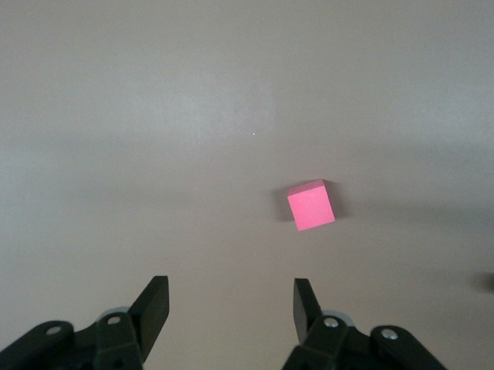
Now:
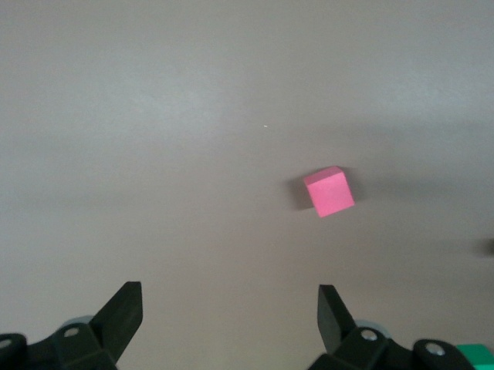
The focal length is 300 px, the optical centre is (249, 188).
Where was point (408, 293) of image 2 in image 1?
[395, 322]
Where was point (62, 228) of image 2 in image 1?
[60, 217]
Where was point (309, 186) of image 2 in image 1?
[289, 197]
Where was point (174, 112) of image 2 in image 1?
[167, 114]
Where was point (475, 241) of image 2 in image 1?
[473, 274]
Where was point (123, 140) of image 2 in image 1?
[119, 138]
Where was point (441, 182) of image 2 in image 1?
[437, 206]
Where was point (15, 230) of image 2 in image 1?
[21, 215]
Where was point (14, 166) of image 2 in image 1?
[24, 155]
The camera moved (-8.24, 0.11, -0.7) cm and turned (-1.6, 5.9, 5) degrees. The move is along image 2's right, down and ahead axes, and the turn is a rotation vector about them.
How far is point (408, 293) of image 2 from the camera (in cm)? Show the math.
Same point in image 1: (395, 322)
Lens distortion: small
With the camera's turn undone = (395, 322) rotated by (1.6, -5.9, -5) degrees = (367, 295)
Disparity in x = 367 - 408 = -41 px
Pixels from centre = 367 - 249 = 118 px
Depth = (focal length × move right - pixels from centre × move ahead) / disparity = (300 × (-8.24) - 118 × (-0.7)) / (-41) = (-2472 - (-82.6)) / (-41) = -2389.4 / (-41) = 58.3 cm
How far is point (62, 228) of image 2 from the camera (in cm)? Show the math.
Same point in image 1: (60, 217)
Lens distortion: small
With the camera's turn undone = (60, 217) rotated by (1.6, -5.9, -5) degrees = (18, 229)
Disparity in x = 18 - 62 = -44 px
Pixels from centre = 18 - 249 = -231 px
Depth = (focal length × move right - pixels from centre × move ahead) / disparity = (300 × (-8.24) - (-231) × (-0.7)) / (-44) = (-2472 - 161.7) / (-44) = -2633.7 / (-44) = 59.9 cm
